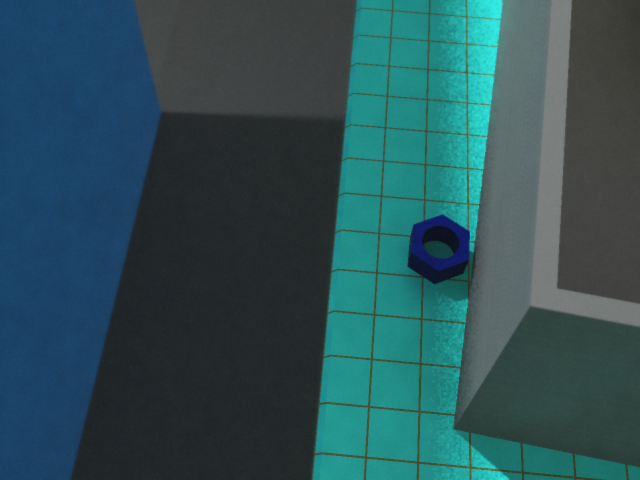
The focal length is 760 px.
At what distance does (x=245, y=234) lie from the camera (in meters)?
1.167

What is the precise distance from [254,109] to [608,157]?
1.089 m

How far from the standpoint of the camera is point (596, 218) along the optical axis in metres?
0.225

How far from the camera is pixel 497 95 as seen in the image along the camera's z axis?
235 millimetres

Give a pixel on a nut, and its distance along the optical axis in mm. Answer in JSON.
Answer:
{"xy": [445, 235], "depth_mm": 219}

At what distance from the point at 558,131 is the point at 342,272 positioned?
85mm

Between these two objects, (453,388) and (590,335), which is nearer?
(590,335)

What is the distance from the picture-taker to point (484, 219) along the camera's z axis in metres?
0.211

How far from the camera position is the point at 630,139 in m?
0.240

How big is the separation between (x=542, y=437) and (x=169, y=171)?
108.7 centimetres

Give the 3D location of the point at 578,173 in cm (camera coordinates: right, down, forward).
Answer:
(7.9, -2.0, 23.3)

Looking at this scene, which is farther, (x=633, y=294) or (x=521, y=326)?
(x=633, y=294)

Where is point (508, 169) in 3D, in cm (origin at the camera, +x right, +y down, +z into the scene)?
(4.6, -1.7, 18.4)

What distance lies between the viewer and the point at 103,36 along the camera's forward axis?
0.954 meters

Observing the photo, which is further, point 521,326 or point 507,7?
point 507,7

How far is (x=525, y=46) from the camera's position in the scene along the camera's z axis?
0.194 metres

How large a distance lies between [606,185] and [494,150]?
4.0cm

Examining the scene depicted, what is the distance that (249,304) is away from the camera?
3.638ft
